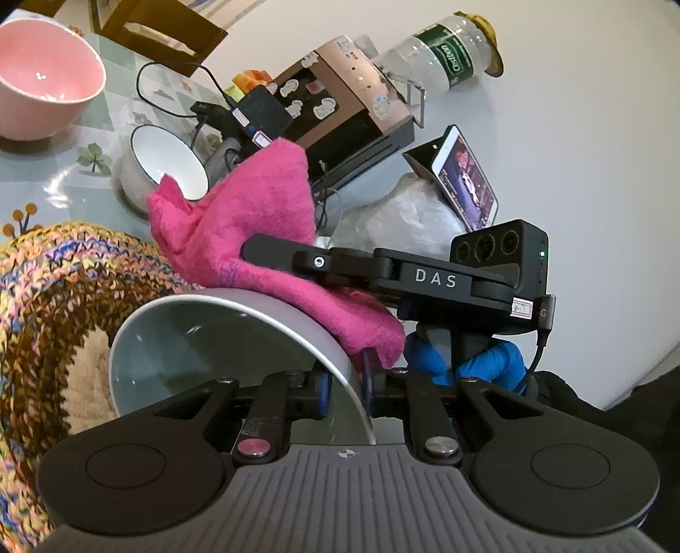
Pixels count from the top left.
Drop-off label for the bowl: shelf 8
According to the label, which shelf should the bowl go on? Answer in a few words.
Shelf 8

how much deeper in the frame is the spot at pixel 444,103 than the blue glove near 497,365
The spot at pixel 444,103 is 20.3 inches farther back.

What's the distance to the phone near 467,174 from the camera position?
Roughly 21.2 inches from the viewpoint.

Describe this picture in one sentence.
A gripper holds the rim of a grey bowl on a table while a second gripper marked DAS, held by a blue-gloved hand, presses a pink cloth against the bowl.

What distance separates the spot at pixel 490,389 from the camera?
3.3 inches or so.

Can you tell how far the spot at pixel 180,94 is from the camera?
Somewhere near 20.5 inches.

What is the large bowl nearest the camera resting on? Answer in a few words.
A multicoloured knitted mat

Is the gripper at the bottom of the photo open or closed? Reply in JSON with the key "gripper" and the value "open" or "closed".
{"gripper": "closed"}

